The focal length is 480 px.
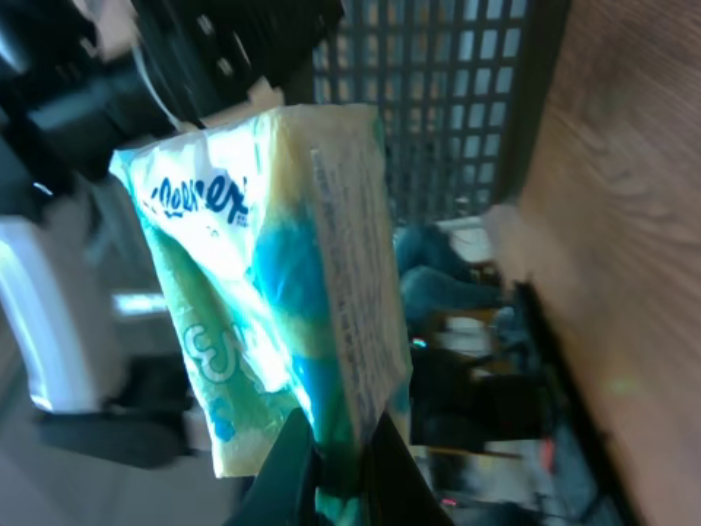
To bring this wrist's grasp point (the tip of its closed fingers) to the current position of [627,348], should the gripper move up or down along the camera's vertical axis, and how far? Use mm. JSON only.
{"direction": "down", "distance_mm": 31}

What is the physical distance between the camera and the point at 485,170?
0.542 m

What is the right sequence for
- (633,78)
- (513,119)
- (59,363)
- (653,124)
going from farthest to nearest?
(513,119) > (59,363) > (633,78) > (653,124)

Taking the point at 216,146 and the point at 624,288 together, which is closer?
the point at 216,146

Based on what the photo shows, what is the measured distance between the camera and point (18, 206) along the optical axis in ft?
1.032

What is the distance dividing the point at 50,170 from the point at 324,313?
0.323m

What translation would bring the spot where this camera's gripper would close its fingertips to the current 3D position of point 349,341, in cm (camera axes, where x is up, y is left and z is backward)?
(2.2, 0.1, 1.9)

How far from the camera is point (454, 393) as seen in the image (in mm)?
426

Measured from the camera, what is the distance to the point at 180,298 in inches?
3.86

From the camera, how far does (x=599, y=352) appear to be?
39.6 centimetres

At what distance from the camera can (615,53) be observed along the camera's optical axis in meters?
0.367

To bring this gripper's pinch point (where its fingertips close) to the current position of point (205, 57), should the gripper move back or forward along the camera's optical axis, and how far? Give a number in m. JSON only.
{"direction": "forward", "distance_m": 0.152}

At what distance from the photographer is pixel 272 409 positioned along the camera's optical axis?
10.4cm

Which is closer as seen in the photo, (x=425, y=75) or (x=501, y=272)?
(x=425, y=75)

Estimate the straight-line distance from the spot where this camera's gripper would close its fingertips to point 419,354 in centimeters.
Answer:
35.5

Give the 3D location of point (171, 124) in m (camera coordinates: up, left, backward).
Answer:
(0.086, 0.111, -0.295)

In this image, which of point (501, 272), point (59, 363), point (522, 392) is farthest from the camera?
point (501, 272)

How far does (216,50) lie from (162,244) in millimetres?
192

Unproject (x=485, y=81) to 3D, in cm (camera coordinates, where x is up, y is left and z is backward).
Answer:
(18.1, -13.5, -46.8)

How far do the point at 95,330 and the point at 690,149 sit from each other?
450 mm

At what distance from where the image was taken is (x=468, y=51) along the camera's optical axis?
446 mm

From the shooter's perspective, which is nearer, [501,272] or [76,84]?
[76,84]

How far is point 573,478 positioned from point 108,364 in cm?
41.0

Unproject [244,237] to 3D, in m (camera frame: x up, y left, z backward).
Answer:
(0.004, 0.017, -0.076)

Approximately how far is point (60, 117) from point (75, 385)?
217 mm

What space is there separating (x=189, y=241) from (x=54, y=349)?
360 millimetres

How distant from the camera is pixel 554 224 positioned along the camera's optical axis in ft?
1.561
